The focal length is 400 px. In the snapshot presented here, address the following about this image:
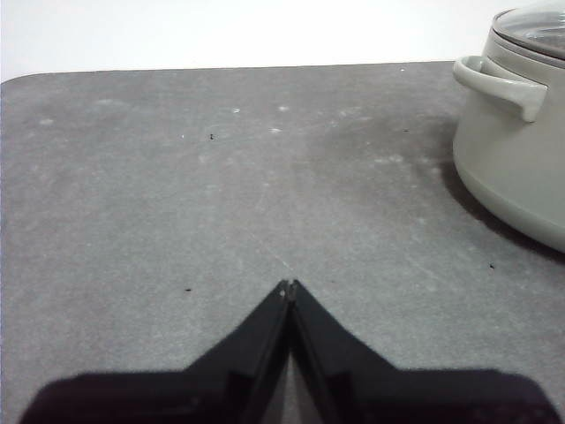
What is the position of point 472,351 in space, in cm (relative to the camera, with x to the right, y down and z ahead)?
(10.9, 8.2, 23.9)

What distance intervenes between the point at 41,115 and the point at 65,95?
7.7 centimetres

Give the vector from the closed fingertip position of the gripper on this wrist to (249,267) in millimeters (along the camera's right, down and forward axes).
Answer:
(-29, 14, 163)

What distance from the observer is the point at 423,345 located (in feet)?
0.79

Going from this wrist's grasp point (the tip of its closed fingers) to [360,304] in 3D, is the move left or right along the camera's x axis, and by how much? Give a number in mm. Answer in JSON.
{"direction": "right", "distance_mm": 48}

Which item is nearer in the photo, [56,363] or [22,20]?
[56,363]

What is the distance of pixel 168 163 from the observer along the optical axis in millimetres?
423

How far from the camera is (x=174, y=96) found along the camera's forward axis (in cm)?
59.1

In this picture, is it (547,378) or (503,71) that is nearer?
(547,378)

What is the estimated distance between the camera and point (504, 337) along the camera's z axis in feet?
0.81

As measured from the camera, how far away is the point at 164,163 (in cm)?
42.3

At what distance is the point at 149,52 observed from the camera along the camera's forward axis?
27.31 inches

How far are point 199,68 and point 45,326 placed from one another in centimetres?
56.0

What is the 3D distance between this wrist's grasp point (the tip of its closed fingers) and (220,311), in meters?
0.14

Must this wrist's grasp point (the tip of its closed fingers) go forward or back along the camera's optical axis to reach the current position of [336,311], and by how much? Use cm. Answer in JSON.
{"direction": "forward", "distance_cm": 13.0}

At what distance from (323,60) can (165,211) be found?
0.50 metres

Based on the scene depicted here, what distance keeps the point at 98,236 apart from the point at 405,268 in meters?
0.24

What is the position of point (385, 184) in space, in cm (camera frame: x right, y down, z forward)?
(9.4, -2.8, 39.3)

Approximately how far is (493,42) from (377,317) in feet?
0.74

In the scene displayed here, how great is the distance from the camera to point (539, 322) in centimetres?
25.7

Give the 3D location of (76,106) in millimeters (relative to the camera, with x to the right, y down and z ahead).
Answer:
(-294, -146, 556)

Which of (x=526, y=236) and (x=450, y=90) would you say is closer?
(x=526, y=236)

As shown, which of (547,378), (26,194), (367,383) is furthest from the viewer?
(26,194)

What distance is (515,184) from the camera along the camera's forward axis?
0.961ft

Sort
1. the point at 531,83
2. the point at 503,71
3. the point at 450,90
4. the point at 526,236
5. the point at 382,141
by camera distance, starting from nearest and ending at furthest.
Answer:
the point at 531,83 → the point at 503,71 → the point at 526,236 → the point at 382,141 → the point at 450,90

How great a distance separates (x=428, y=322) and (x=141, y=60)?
65.3 cm

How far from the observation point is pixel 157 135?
479 mm
